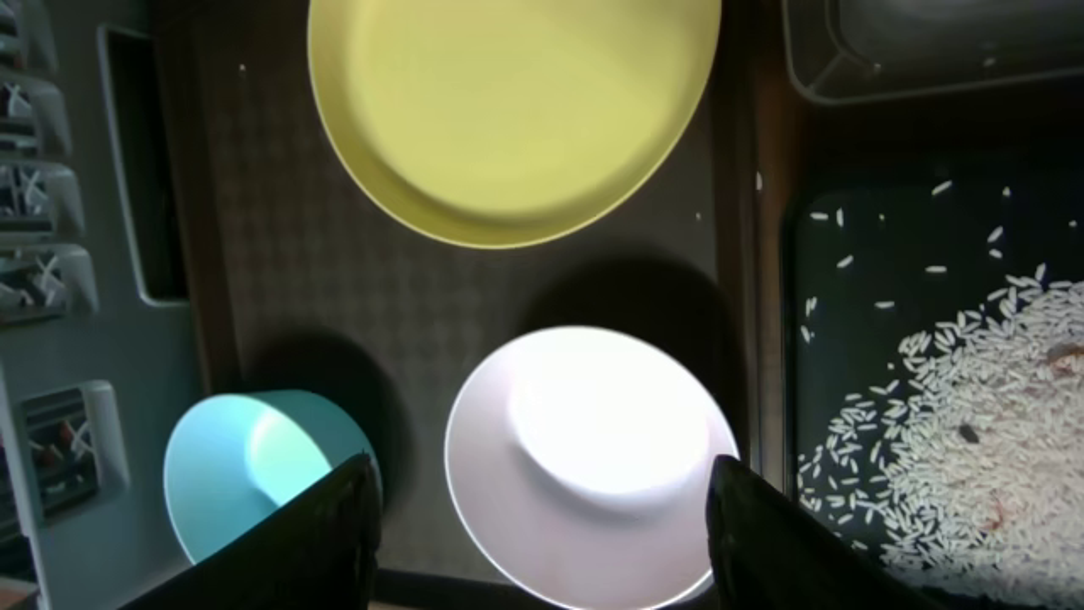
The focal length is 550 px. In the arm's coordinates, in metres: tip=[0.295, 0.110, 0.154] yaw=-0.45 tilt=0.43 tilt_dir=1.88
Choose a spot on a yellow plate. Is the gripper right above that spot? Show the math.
Yellow plate: at (505, 104)
Spot straight below the gripper: (641, 349)
Offset right in the picture ≈ -0.067 m
Offset up in the picture ≈ 0.106 m
Picture right, in the arm's axes = (cos(yaw), sin(yaw)) = (cos(-0.45), sin(-0.45)) = (0.900, -0.435)
Picture up, in the arm's axes = (-sin(yaw), cos(yaw)) = (0.435, 0.900)
Move = offset right × picture right + offset up × picture up = -0.067 × (0.900, -0.435) + 0.106 × (0.435, 0.900) = (-0.014, 0.125) m
New position = tip + move = (0.295, 0.110) + (-0.014, 0.125) = (0.281, 0.235) m
Length of the move = √((-0.014)² + 0.125²) = 0.126 m
Lined up (within 0.02 m)? 0.126 ≥ 0.02, so no
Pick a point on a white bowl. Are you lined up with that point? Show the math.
White bowl: at (588, 431)
Spot straight below the gripper: (641, 349)
Offset right in the picture ≈ -0.027 m
Offset up in the picture ≈ -0.045 m
Picture right, in the arm's axes = (cos(yaw), sin(yaw)) = (cos(-0.45), sin(-0.45)) = (0.900, -0.435)
Picture up, in the arm's axes = (-sin(yaw), cos(yaw)) = (0.435, 0.900)
Move = offset right × picture right + offset up × picture up = -0.027 × (0.900, -0.435) + (-0.045) × (0.435, 0.900) = (-0.044, -0.029) m
New position = tip + move = (0.295, 0.110) + (-0.044, -0.029) = (0.251, 0.081) m
Length of the move = √((-0.044)² + (-0.029)²) = 0.053 m
Lined up (within 0.02 m)? 0.053 ≥ 0.02, so no
